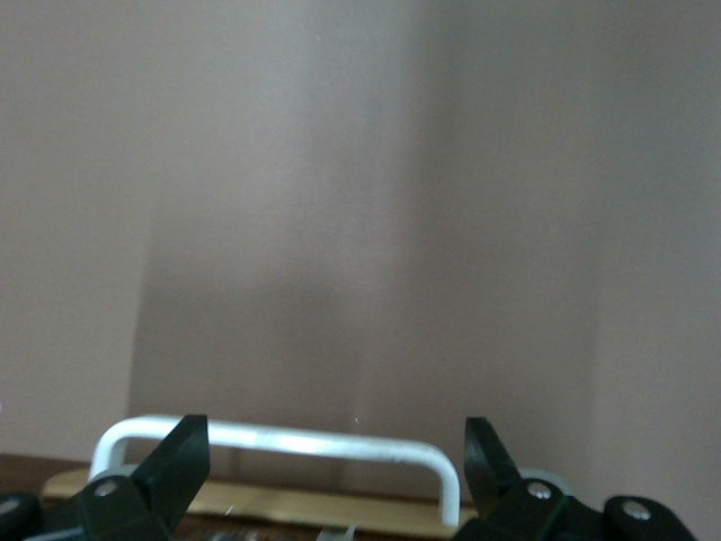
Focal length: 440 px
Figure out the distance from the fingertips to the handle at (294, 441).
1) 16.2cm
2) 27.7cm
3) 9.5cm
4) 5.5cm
4)
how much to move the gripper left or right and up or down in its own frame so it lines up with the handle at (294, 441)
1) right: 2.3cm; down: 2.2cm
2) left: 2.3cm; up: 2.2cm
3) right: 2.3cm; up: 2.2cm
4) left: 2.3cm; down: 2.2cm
4)
